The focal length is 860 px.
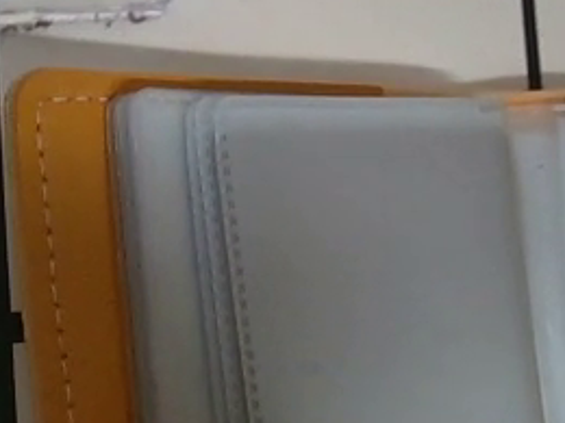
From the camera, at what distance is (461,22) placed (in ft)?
0.506

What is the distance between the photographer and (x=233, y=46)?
0.130 m

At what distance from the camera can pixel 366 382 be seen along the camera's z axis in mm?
115

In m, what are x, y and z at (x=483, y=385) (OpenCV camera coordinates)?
(0.030, 0.026, 0.127)

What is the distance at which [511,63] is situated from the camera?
0.159 meters

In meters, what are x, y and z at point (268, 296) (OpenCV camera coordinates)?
(-0.002, 0.011, 0.110)

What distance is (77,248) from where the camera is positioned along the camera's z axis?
0.342 ft

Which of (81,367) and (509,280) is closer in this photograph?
(81,367)

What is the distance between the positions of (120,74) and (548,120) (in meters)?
0.070

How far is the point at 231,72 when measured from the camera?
13.0 centimetres

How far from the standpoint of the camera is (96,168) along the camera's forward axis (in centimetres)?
10.6

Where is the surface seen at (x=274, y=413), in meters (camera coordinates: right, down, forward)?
(-0.001, 0.026, 0.108)

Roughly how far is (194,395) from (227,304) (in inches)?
0.47

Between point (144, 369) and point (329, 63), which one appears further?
point (329, 63)

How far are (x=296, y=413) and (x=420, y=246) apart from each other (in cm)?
3.1

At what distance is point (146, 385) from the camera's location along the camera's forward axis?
0.339 ft

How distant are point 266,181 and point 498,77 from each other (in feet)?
0.212

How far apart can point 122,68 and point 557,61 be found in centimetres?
8.8

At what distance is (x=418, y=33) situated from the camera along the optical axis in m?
0.149

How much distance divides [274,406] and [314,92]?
0.051m

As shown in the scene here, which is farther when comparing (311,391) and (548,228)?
(548,228)
